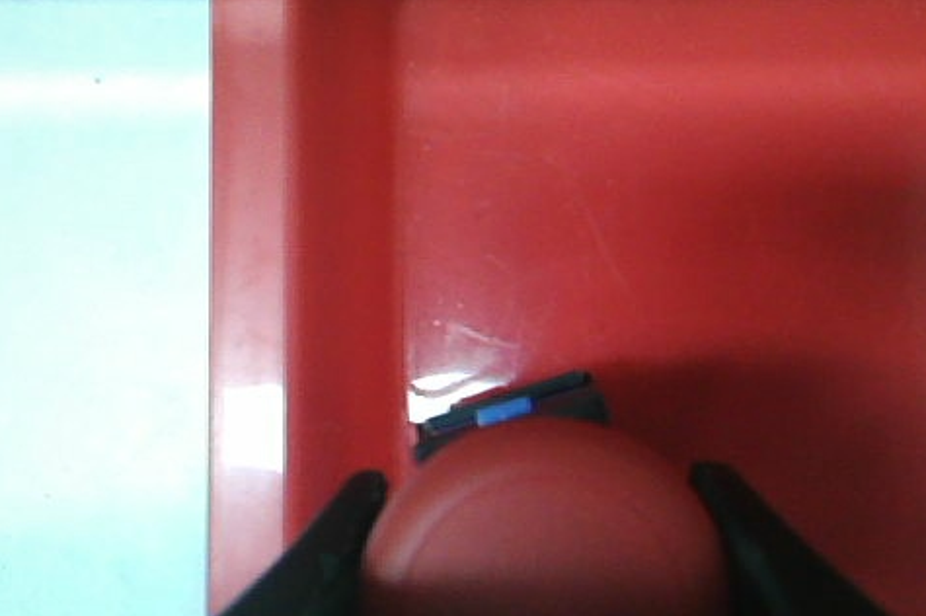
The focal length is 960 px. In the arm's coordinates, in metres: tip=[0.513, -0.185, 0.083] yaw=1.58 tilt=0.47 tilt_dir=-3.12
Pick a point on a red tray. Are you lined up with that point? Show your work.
Red tray: at (796, 188)
Going straight down, the gripper lands at: (560, 545)
Gap right in the picture ≈ 0.044 m
Gap up in the picture ≈ 0.054 m
Picture right, in the arm's axes = (cos(yaw), sin(yaw)) = (cos(1.58), sin(1.58)) = (-0.009, 1.000)
Picture up, in the arm's axes = (-sin(yaw), cos(yaw)) = (-1.000, -0.009)
Move = gap right · picture right + gap up · picture up = 0.044 · (-0.009, 1.000) + 0.054 · (-1.000, -0.009) = (-0.054, 0.044) m
Goal = tip + move = (0.513, -0.185) + (-0.054, 0.044) = (0.459, -0.141) m
Length of the move = √((-0.054)² + 0.044²) = 0.070 m
Lined up (within 0.02 m)? 0.070 ≥ 0.02, so no
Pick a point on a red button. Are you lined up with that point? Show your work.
Red button: at (542, 597)
Going straight down, the gripper lands at: (560, 545)
Gap right in the picture ≈ -0.001 m
Gap up in the picture ≈ -0.001 m
Picture right, in the arm's axes = (cos(yaw), sin(yaw)) = (cos(1.58), sin(1.58)) = (-0.009, 1.000)
Picture up, in the arm's axes = (-sin(yaw), cos(yaw)) = (-1.000, -0.009)
Move = gap right · picture right + gap up · picture up = -0.001 · (-0.009, 1.000) + (-0.001) · (-1.000, -0.009) = (0.001, -0.001) m
Goal = tip + move = (0.513, -0.185) + (0.001, -0.001) = (0.514, -0.186) m
Length of the move = √(0.001² + (-0.001)²) = 0.001 m
Lined up (within 0.02 m)? 0.001 < 0.02, so yes
